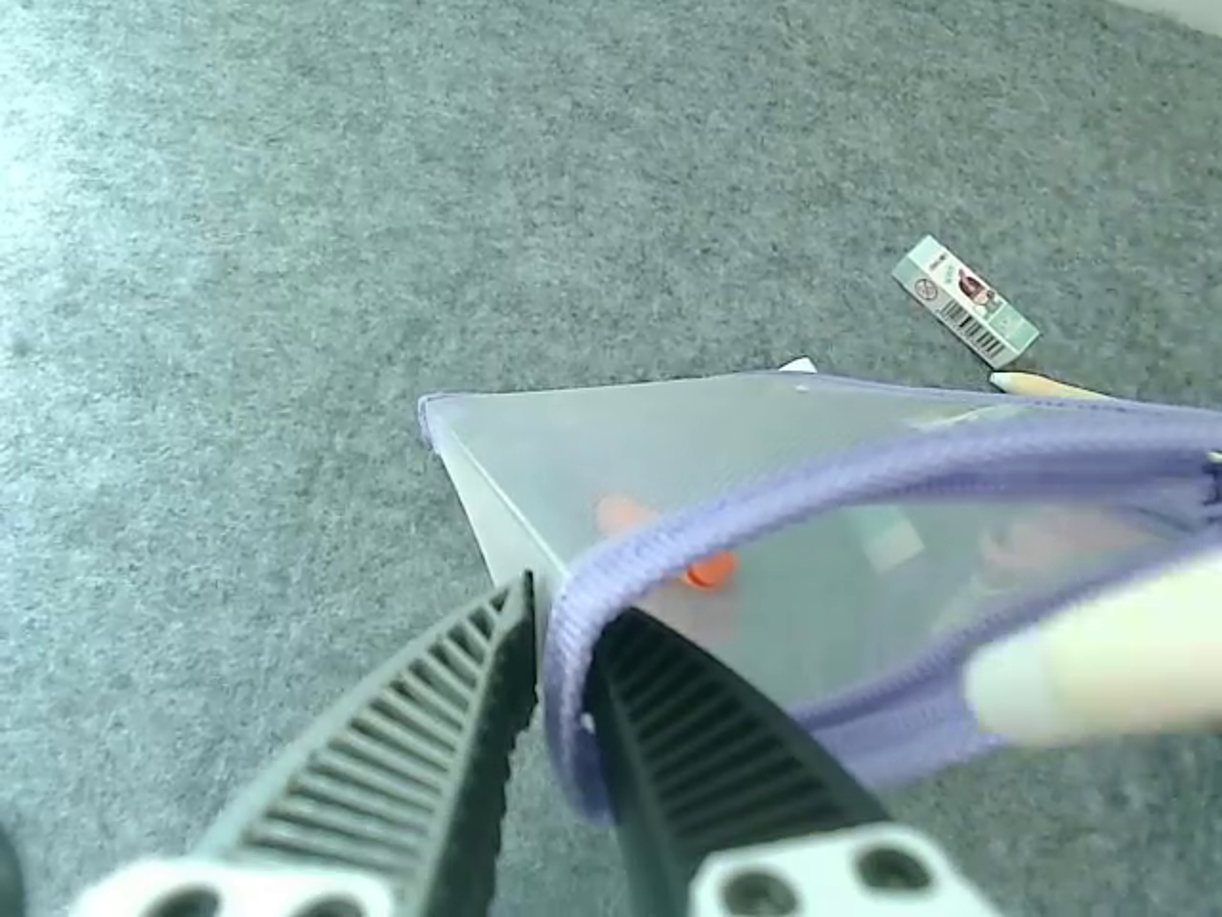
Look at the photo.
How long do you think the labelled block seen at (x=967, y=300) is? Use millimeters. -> Approx. 61 mm.
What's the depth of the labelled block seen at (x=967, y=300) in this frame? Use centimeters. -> Approx. 35.4 cm.
